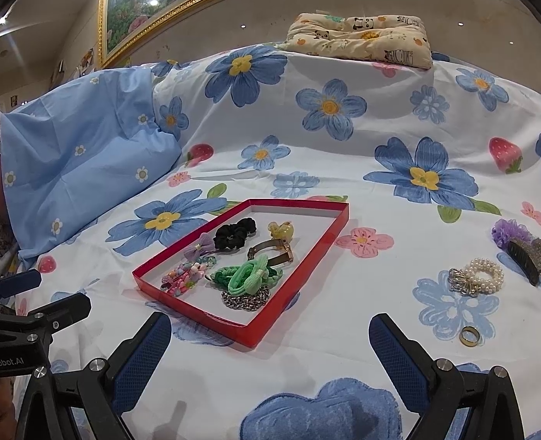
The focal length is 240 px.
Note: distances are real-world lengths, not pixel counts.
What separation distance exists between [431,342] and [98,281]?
0.380 m

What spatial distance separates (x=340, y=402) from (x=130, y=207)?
0.653m

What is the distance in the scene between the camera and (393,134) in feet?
1.695

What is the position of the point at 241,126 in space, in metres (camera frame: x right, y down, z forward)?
(-0.085, -0.280, 0.671)

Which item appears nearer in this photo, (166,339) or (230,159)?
(166,339)

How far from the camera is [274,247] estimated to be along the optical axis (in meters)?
0.343

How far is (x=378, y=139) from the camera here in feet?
1.750

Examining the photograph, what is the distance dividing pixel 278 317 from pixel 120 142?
82.7 centimetres

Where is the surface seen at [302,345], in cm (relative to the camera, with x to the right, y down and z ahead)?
(2.7, 10.3, 17.6)

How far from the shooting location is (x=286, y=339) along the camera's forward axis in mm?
185

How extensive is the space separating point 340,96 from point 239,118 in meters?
0.294

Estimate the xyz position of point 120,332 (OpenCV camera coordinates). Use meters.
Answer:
(-0.137, 0.098, 0.167)

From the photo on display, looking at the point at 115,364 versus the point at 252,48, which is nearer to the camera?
the point at 115,364

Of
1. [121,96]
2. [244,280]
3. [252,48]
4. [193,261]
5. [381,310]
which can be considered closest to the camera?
[381,310]

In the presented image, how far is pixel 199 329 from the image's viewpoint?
0.689 feet

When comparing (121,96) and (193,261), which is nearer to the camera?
(193,261)

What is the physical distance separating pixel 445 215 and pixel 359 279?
23.1 cm

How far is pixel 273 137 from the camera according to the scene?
0.648 metres

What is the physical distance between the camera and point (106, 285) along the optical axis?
0.808 feet

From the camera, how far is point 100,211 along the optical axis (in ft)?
1.832

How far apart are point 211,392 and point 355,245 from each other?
10.09 inches

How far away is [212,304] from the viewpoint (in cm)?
24.6

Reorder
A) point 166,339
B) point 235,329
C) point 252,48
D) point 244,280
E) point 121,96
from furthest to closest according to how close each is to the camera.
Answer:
point 121,96
point 252,48
point 244,280
point 235,329
point 166,339
